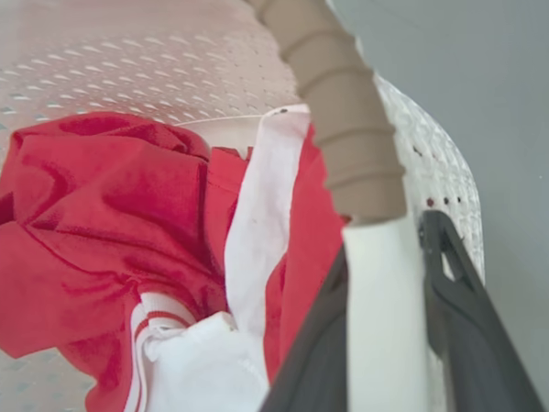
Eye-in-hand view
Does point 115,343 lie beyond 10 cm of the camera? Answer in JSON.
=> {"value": true}
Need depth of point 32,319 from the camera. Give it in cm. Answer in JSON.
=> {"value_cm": 22.7}
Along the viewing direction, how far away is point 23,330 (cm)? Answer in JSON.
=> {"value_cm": 23.0}
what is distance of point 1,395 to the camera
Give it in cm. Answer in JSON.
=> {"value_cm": 27.7}
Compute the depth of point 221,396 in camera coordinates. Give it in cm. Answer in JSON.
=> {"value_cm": 19.8}
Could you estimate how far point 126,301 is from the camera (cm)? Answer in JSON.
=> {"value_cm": 22.1}
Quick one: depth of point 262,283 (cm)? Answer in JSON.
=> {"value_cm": 19.2}
